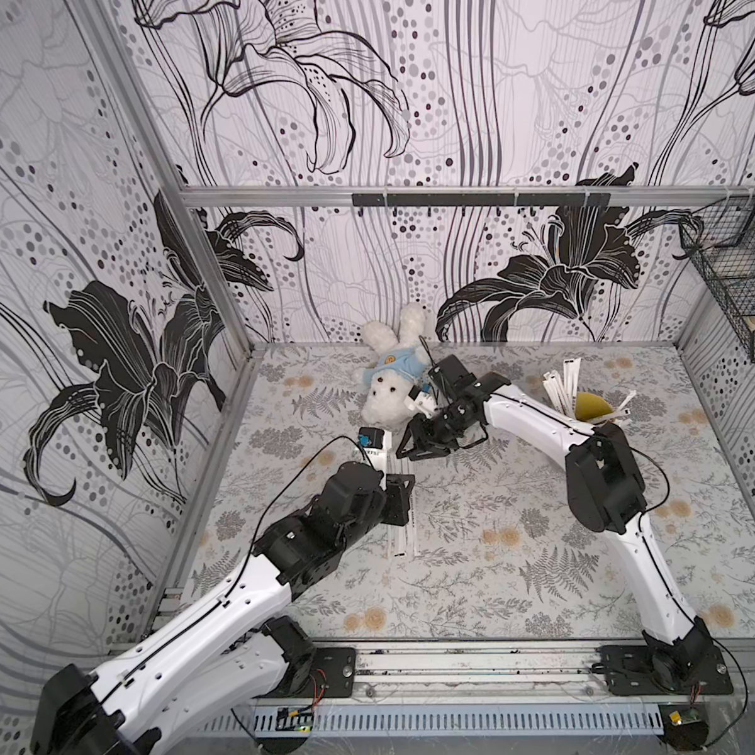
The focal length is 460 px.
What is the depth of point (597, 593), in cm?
83.6
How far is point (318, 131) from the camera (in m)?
0.859
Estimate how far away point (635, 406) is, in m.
1.105
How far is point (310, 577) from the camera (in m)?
0.540
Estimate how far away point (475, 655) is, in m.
0.777
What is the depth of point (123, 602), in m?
0.816
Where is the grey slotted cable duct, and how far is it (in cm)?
(512, 720), 71.3 cm
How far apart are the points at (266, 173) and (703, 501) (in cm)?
110.7
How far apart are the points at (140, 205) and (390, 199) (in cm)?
45.9
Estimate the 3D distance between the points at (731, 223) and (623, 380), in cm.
41.2
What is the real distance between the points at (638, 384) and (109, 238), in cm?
114.5
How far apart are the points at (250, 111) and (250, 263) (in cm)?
33.4
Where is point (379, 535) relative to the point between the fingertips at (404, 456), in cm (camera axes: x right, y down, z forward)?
-4.8, 15.2, -2.4
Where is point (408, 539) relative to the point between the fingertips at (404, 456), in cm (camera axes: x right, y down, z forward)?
1.0, 15.6, -3.6
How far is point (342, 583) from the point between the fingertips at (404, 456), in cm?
26.2
